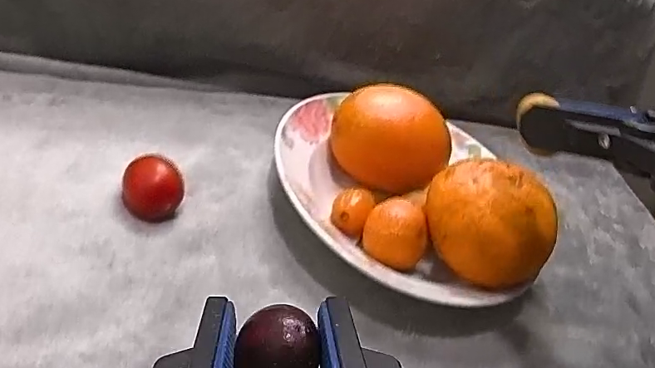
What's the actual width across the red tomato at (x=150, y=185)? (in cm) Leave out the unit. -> 3.2
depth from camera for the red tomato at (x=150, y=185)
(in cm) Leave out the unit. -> 24.7
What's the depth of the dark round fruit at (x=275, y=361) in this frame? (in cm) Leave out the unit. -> 10.9
